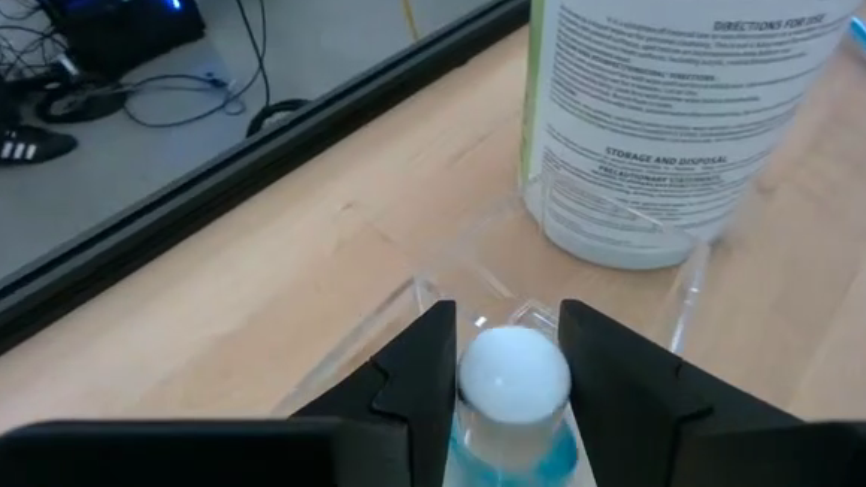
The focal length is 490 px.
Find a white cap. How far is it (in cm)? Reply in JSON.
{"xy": [514, 369], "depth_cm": 9.3}
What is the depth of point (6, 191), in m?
1.512
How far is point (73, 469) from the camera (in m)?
0.036
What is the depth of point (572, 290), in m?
0.214
